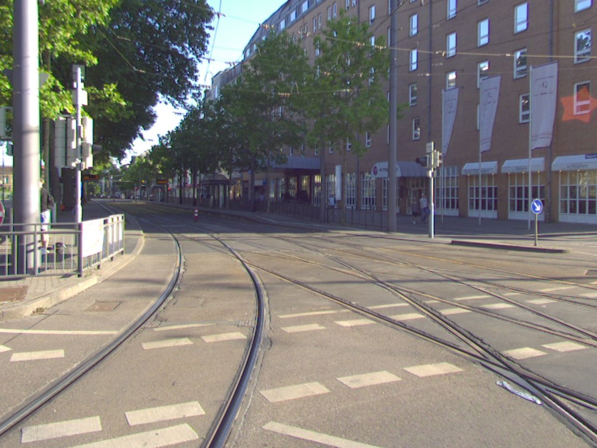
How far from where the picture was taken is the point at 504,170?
1357 inches

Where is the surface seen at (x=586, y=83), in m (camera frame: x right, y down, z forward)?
(15.59, -7.42, 29.01)

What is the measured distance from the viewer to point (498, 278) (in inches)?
457

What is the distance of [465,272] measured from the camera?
12667 mm

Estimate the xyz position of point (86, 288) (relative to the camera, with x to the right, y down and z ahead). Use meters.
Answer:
(-3.48, 1.02, 9.13)

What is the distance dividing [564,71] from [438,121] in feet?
37.4

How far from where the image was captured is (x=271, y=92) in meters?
35.0

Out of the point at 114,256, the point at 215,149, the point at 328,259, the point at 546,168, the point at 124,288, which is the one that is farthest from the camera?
the point at 215,149

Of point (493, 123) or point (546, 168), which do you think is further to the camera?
point (546, 168)

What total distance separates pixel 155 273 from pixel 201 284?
1931 millimetres

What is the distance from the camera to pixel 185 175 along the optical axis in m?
69.7

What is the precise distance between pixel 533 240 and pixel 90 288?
73.1ft

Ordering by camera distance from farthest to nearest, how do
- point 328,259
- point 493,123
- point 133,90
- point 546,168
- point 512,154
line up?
point 133,90 → point 512,154 → point 546,168 → point 493,123 → point 328,259

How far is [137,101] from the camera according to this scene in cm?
3772

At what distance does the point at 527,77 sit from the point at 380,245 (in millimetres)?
19384

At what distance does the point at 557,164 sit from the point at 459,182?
849cm

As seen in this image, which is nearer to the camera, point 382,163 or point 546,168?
point 546,168

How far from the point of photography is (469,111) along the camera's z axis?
123 ft

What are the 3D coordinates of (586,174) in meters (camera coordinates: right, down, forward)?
(15.30, -2.55, 28.71)

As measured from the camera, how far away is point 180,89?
40.4 m

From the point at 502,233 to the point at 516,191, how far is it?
16.8ft

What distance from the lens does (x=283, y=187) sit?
237ft

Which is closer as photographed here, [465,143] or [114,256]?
[114,256]
